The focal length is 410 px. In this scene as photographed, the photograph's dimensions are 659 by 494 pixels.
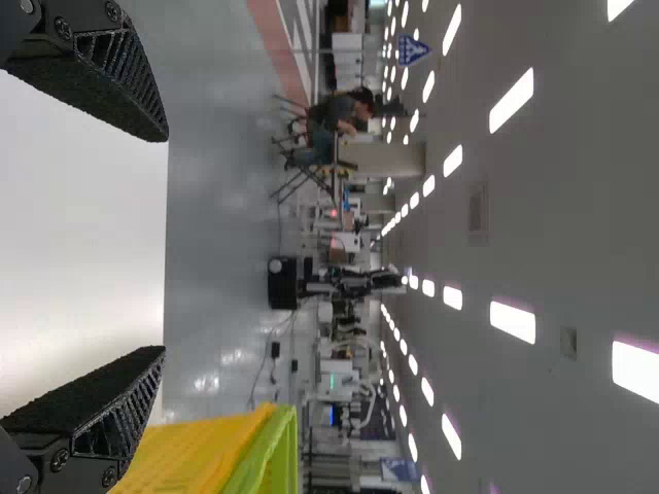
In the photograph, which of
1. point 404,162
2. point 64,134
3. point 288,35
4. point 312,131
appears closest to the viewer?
point 64,134

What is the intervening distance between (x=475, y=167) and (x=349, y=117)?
210.4 centimetres

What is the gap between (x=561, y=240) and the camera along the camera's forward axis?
339.3cm

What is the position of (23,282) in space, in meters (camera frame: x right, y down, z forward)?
(-0.281, 0.036, 0.369)

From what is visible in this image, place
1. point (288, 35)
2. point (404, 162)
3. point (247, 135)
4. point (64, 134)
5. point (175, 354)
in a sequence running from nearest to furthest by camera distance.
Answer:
point (64, 134), point (175, 354), point (247, 135), point (288, 35), point (404, 162)

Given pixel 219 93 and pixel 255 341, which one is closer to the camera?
pixel 219 93

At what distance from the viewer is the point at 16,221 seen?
14.29 inches

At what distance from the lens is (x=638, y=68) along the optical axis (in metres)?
2.485

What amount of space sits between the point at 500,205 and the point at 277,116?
2.871 metres

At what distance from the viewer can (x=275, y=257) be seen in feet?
15.129

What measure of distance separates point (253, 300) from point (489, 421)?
340.8 centimetres

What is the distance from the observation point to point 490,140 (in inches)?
200.15

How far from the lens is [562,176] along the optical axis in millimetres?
3377

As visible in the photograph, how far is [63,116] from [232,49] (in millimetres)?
3225

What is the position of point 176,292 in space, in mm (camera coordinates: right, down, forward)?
(-855, 280, 2269)

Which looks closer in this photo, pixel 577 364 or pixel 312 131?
pixel 577 364

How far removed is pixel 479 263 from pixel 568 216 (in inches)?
89.34

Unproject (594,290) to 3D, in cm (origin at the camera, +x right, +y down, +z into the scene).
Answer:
(194.6, 35.0, 293.4)

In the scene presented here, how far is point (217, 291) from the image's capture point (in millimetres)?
2923

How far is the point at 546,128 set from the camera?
365.8cm

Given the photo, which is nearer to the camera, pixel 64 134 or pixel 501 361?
pixel 64 134

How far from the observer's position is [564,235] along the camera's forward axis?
335.6 centimetres

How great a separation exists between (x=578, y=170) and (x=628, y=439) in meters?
1.928
